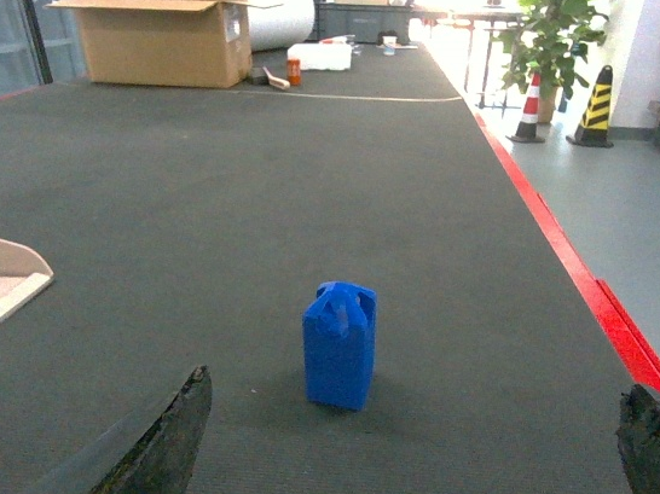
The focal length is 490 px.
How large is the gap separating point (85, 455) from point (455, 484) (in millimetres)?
287

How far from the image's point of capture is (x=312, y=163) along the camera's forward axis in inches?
34.86

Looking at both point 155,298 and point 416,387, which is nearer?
point 416,387

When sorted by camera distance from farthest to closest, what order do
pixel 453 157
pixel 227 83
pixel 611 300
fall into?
1. pixel 227 83
2. pixel 453 157
3. pixel 611 300

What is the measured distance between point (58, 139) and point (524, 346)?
971mm

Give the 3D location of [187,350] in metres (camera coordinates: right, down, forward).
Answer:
(-0.123, 0.091, 0.425)

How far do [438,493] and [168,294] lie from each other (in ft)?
1.084

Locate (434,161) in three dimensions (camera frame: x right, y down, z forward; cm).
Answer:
(20.0, -16.3, 90.8)

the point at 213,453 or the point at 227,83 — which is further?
the point at 227,83

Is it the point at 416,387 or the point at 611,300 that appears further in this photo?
the point at 611,300

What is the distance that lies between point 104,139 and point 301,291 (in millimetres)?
705

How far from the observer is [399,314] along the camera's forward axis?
469mm

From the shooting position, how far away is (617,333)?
1.436 feet

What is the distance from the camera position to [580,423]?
1.133 ft

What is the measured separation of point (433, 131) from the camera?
1094mm

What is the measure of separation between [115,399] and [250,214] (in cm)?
35.7

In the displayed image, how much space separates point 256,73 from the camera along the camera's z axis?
1593 millimetres

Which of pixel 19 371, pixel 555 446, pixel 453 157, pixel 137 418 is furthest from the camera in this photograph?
pixel 453 157

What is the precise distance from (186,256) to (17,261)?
0.555 feet

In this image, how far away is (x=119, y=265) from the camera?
558 mm

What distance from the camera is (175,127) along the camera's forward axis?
1.094 metres

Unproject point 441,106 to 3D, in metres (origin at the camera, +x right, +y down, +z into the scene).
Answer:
(0.311, -0.389, 1.321)

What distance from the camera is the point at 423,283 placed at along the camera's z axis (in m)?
0.526
